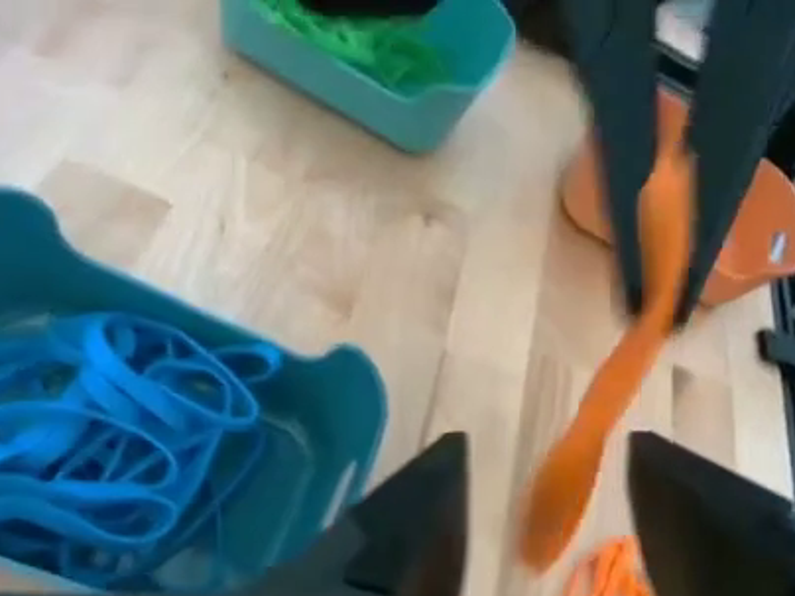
How far does the hand have to reach forward to get level with the teal basket at pixel (0, 274)?
Options: 5 centimetres | 1 centimetre | 3 centimetres | 12 centimetres
12 centimetres
wrist view, how much up or down to line the jaws with the teal basket at pixel (0, 274) in centimetres?
Up: 1 centimetre.
Tell me the sideways offset of the teal basket at pixel (0, 274) relative to the end effector.
Options: right: 18 centimetres | left: 18 centimetres
left: 18 centimetres
